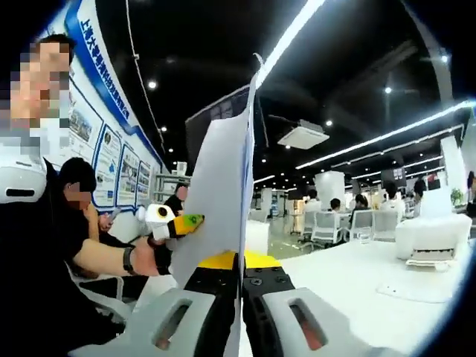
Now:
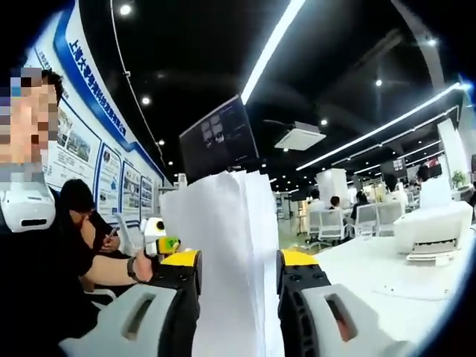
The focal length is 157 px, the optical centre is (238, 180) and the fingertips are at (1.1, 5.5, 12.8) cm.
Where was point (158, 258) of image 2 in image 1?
[167, 245]
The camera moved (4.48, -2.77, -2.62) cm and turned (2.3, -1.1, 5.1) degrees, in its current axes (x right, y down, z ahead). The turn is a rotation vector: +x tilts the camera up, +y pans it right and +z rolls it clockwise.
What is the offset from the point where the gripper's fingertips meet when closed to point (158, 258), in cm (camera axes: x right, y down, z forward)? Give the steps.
In image 1: (167, 245)
Lens distortion: too large to triangulate
Depth by eye ≈ 25.4 cm
Right of the camera ≈ -15.7 cm
Down from the camera ≈ 15.3 cm
Offset = (right, down, depth) − fingertips = (-15.7, 15.3, 25.4) − (1.1, 5.5, 12.8) = (-16.8, 9.8, 12.6) cm
If I closed now, would that point be between the fingertips? no
